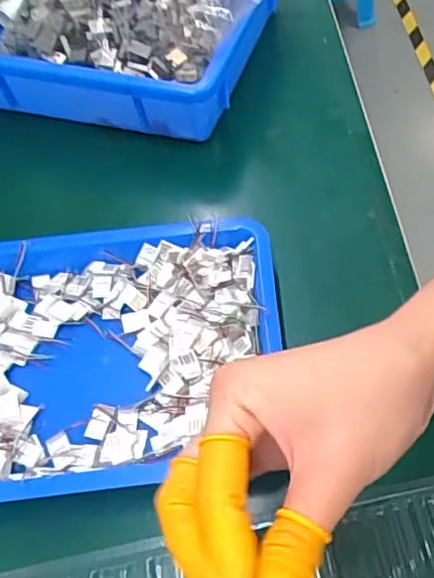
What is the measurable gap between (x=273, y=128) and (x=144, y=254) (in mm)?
178

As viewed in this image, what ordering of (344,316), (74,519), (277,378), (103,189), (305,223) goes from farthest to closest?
(103,189), (305,223), (344,316), (74,519), (277,378)

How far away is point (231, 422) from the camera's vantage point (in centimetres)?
21.0

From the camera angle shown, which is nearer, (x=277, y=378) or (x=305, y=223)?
(x=277, y=378)

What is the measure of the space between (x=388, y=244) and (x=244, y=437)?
0.241 meters

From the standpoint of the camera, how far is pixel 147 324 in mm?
383

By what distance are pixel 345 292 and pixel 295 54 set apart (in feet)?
0.918

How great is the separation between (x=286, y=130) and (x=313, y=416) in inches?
13.58

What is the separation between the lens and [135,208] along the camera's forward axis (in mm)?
508

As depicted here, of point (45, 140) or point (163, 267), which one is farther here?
point (45, 140)

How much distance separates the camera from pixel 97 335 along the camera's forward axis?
0.390 metres

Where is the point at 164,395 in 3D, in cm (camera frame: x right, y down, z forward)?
(-3.0, 6.2, 35.5)

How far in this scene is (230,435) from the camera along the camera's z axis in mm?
208

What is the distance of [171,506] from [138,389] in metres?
0.151

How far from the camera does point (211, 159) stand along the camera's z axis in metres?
0.495

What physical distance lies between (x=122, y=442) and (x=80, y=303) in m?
0.103

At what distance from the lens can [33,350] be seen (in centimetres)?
39.0

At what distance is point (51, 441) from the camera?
0.351 m

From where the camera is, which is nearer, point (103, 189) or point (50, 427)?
point (50, 427)

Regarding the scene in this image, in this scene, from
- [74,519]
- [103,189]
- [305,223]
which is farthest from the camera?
[103,189]

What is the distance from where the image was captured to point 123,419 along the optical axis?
0.352 m

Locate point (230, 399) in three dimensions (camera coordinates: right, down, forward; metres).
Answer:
(0.005, 0.039, 0.213)

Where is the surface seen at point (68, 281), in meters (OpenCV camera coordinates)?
(-0.099, -0.005, 0.414)
